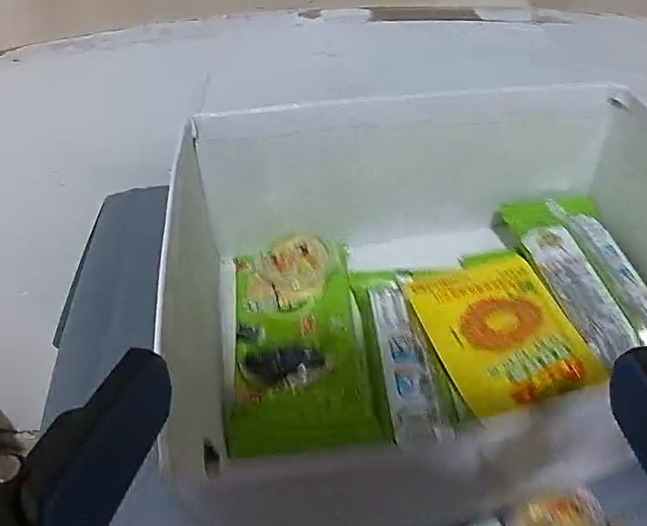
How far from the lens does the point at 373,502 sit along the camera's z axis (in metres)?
0.188

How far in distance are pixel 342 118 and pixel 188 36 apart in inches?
6.35

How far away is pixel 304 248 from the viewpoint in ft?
1.166

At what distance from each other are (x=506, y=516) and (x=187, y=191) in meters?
0.228

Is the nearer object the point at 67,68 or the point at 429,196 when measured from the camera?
the point at 429,196

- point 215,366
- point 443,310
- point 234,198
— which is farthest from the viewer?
point 234,198

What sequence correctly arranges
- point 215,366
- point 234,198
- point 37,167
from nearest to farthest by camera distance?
point 215,366, point 234,198, point 37,167

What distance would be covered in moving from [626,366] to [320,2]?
37.5 cm

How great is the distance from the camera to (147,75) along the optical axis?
39.0 cm

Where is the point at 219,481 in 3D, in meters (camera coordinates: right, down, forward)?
(-0.033, 0.066, 0.151)

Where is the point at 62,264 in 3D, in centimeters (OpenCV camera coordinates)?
(-28.1, 0.9, 52.9)

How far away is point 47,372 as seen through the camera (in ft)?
2.226

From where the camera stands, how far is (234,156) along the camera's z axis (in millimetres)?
309

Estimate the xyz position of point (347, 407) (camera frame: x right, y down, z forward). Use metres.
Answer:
(0.011, 0.076, 0.276)

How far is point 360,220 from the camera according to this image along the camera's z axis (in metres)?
0.356

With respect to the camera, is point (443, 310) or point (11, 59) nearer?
point (443, 310)

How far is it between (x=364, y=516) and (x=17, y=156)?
0.421 meters

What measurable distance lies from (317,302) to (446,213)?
111 millimetres

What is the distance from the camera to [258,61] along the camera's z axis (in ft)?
1.291

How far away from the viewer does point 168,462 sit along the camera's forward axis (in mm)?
161

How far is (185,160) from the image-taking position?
273mm

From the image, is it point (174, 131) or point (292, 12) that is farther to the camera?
point (174, 131)

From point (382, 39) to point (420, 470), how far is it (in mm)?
326
